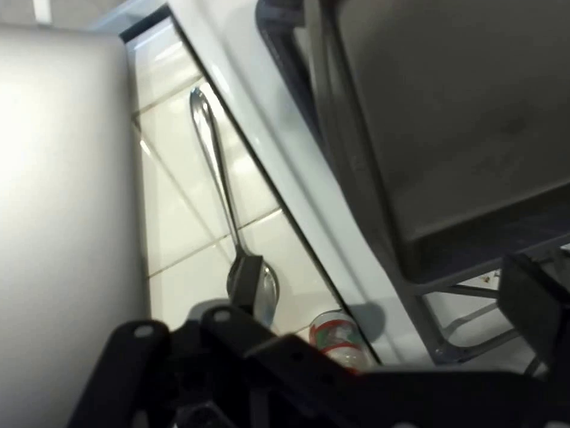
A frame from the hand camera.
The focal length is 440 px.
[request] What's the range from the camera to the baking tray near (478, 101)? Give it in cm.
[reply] About 30.4 cm
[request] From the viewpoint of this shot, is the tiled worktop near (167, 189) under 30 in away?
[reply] Yes
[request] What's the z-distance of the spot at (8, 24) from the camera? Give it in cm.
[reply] About 27.2 cm
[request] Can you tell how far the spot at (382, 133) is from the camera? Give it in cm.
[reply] About 30.9 cm
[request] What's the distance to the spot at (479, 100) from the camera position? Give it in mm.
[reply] About 303 mm
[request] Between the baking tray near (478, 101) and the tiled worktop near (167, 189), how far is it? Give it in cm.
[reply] About 23.5 cm
